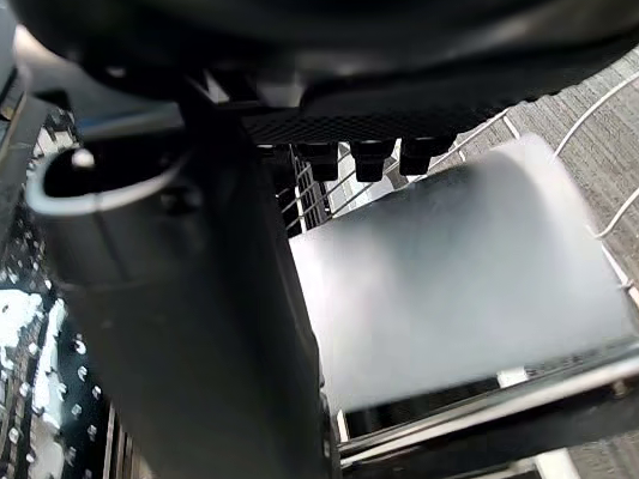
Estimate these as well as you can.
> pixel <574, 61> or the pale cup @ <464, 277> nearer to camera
Pixel <574, 61>, by the look of it.
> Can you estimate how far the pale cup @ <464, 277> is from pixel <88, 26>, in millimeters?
About 106 millimeters apart.
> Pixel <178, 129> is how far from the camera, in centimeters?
I'd estimate 4.8 centimeters.
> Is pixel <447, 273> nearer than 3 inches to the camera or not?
no
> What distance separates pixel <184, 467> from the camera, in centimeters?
About 6.7 centimeters.
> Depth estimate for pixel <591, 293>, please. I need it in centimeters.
Close to 10.2 centimeters.
